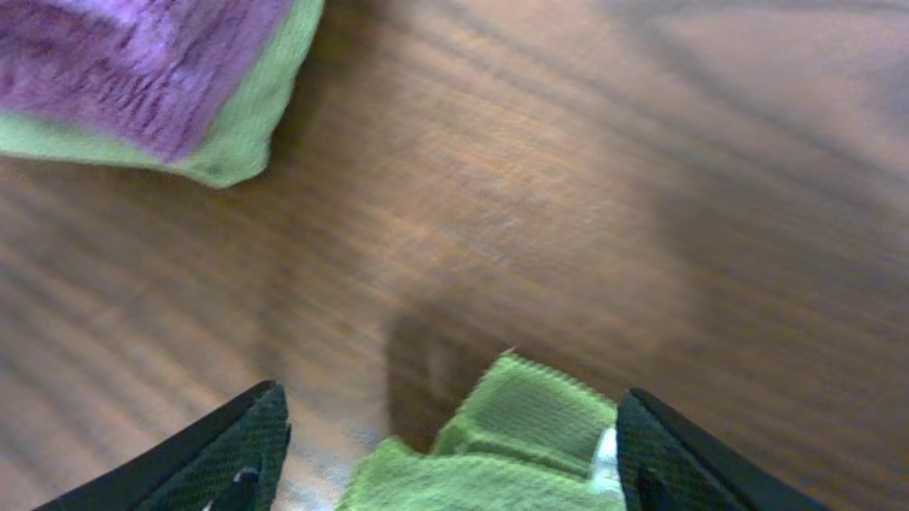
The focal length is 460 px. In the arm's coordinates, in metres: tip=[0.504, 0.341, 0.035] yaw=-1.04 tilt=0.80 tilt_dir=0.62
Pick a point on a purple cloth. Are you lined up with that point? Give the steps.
Purple cloth: pixel (124, 68)
Spot straight below the gripper: (458, 424)
Offset right in the picture ≈ -0.082 m
Offset up in the picture ≈ 0.083 m
Picture right, in the arm's axes = (cos(yaw), sin(yaw)) = (cos(-1.04), sin(-1.04)) = (0.506, -0.862)
Picture up, in the arm's axes = (-sin(yaw), cos(yaw)) = (0.862, 0.506)
Move = offset right * picture right + offset up * picture up = -0.082 * (0.506, -0.862) + 0.083 * (0.862, 0.506) = (0.030, 0.113) m
Goal = tip + move = (0.504, 0.341) + (0.030, 0.113) = (0.534, 0.454) m
Length of the move = sqrt(0.030^2 + 0.113^2) = 0.117 m
Lined up (within 0.02 m)? 0.117 >= 0.02, so no
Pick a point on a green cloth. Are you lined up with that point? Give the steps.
Green cloth: pixel (229, 158)
Spot straight below the gripper: (458, 424)
Offset right in the picture ≈ -0.069 m
Offset up in the picture ≈ 0.075 m
Picture right, in the arm's axes = (cos(yaw), sin(yaw)) = (cos(-1.04), sin(-1.04)) = (0.506, -0.862)
Picture up, in the arm's axes = (-sin(yaw), cos(yaw)) = (0.862, 0.506)
Move = offset right * picture right + offset up * picture up = -0.069 * (0.506, -0.862) + 0.075 * (0.862, 0.506) = (0.030, 0.097) m
Goal = tip + move = (0.504, 0.341) + (0.030, 0.097) = (0.534, 0.438) m
Length of the move = sqrt(0.030^2 + 0.097^2) = 0.102 m
Lined up (within 0.02 m)? 0.102 >= 0.02, so no
